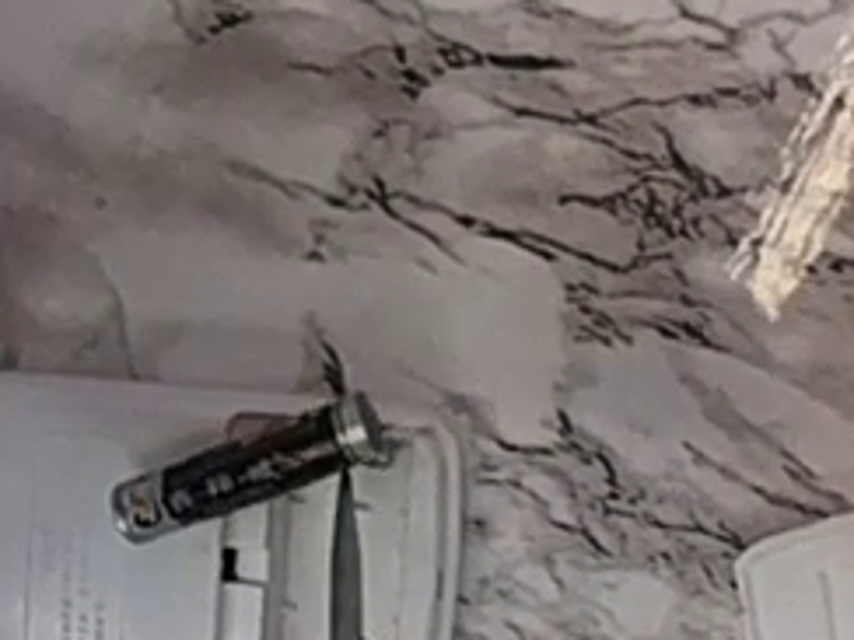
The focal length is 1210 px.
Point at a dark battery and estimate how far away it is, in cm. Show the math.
Pixel: (250, 470)
Opposite edges: (114, 513), (379, 424)
Size in the image = √((379 - 114)² + (513 - 424)²) = 280 px
Real size ≈ 4.4 cm
Depth = focal length × real size / size in the image = 1210 × 4.4 / 280 = 19.0 cm
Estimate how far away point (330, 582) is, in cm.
18.5
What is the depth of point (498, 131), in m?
0.188
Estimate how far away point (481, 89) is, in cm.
18.9
